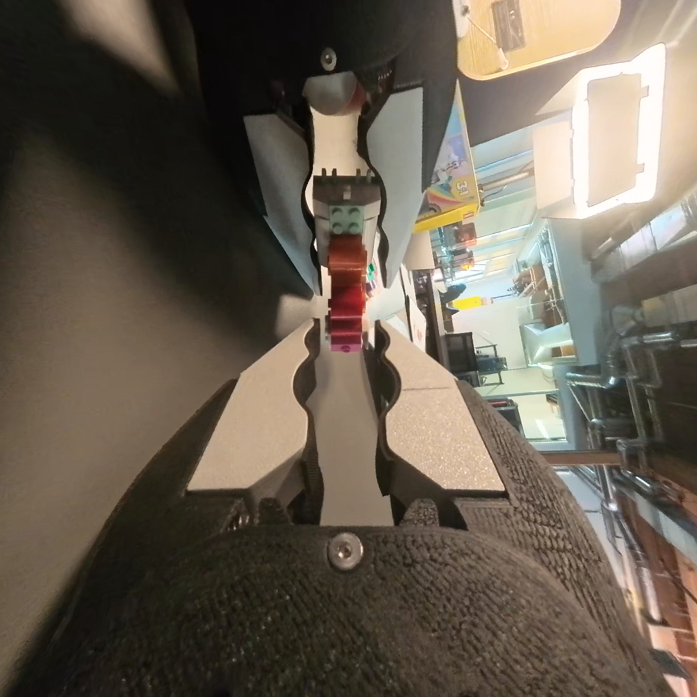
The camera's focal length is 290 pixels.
the spot at pixel <602, 208> camera range: 510 mm
measured distance the spot at pixel <602, 208> to the spot at pixel <197, 228>: 669 mm
depth of the spot at pixel <197, 228>: 115 mm
the spot at pixel <190, 85> observed depth: 124 mm
nearest to cam (the spot at pixel <610, 345>|the spot at pixel <174, 13>): The spot at pixel <174, 13>
nearest to cam (the spot at pixel <84, 220>|the spot at pixel <663, 222>): The spot at pixel <84, 220>
point-to-point distance the spot at pixel <610, 345>–the spot at pixel <174, 13>: 5373 mm
